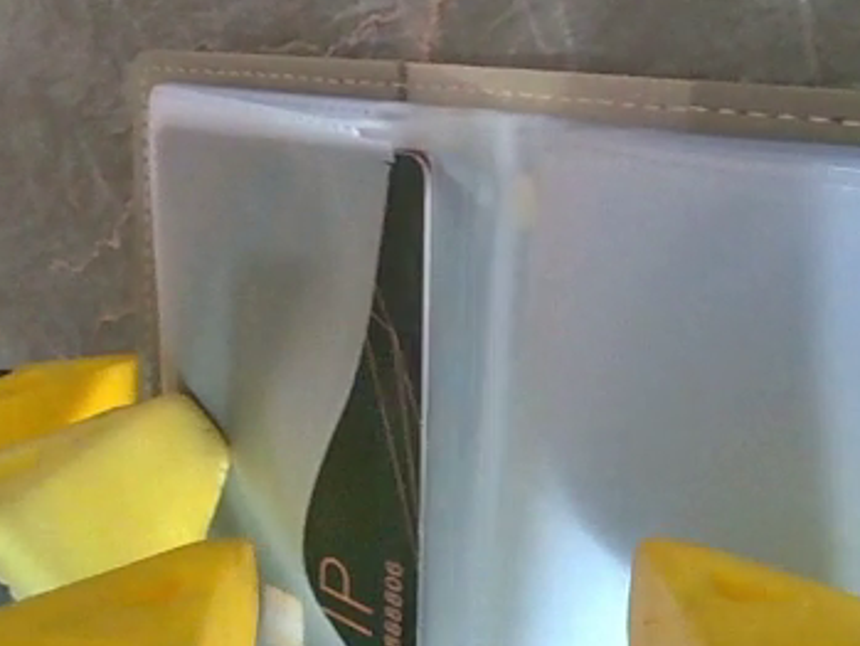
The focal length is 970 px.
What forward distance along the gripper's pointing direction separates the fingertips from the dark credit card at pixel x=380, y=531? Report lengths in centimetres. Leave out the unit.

3.1

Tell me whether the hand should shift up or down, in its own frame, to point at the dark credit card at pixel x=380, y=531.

down

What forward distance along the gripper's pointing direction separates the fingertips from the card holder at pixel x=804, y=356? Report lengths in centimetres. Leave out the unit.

0.8

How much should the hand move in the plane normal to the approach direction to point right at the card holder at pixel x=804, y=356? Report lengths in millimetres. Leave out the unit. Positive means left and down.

-34, -21

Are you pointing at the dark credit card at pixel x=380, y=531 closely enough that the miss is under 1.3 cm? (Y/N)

N

